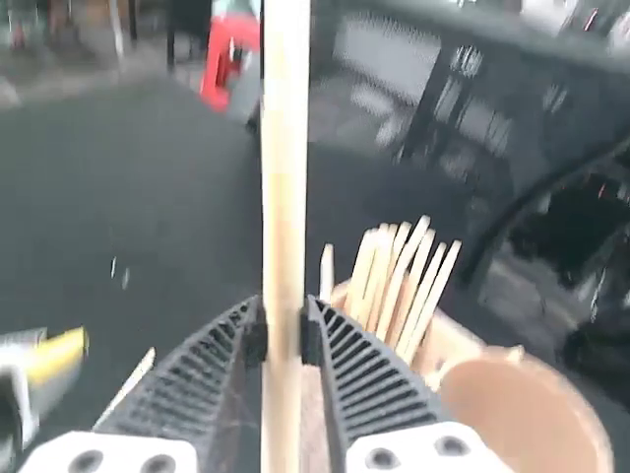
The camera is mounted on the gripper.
Ranking the point at <81, 153> and the point at <47, 27> by depth, the farther comes out as the point at <47, 27>.
From the viewpoint of this photo, the point at <323, 76> is 0.519 m away.
The range from the camera to the point at <218, 230> is 0.466 m.
The real-world distance between the point at <81, 153> and the point at <323, 76> is approximately 0.297 m.
Between the point at <548, 334> and the point at <323, 200>, the one lying at greater depth is the point at <548, 334>.
The real-world distance between the point at <218, 230> and the point at <47, 27> is approximately 2.086 m.
